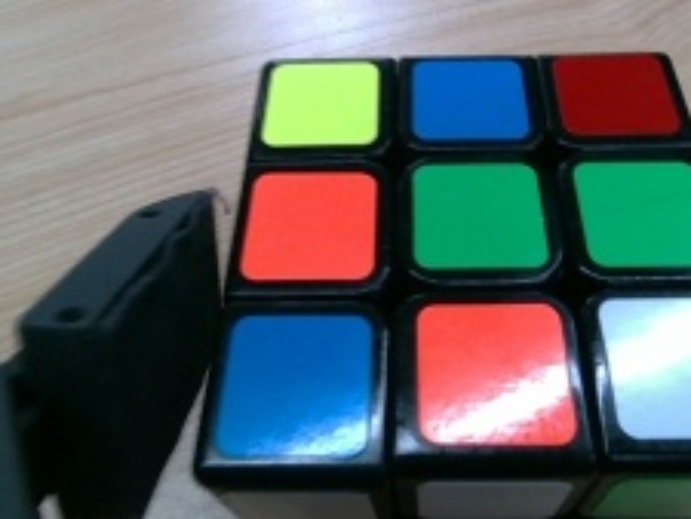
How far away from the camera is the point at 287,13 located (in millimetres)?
186

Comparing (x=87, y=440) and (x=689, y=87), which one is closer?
(x=87, y=440)

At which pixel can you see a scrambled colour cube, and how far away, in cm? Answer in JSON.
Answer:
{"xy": [486, 268], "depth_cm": 6.4}

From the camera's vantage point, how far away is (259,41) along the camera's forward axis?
181 millimetres

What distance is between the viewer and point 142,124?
169 mm

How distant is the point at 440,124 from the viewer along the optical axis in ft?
0.24

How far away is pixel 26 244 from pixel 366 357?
0.384 ft

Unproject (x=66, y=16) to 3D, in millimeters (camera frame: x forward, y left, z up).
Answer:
(196, 81, 71)

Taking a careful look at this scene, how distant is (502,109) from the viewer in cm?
7.5

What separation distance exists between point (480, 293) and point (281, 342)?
1.9cm

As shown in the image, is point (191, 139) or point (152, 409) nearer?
point (152, 409)

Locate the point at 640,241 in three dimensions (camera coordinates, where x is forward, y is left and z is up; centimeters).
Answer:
(6.4, -2.9, 0.2)

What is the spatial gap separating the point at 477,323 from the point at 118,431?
3.7 cm

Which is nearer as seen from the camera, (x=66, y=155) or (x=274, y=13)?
(x=66, y=155)

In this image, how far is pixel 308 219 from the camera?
7.0 cm

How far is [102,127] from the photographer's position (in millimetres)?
170

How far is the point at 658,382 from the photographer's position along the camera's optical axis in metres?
0.06

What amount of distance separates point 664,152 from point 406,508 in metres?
0.05
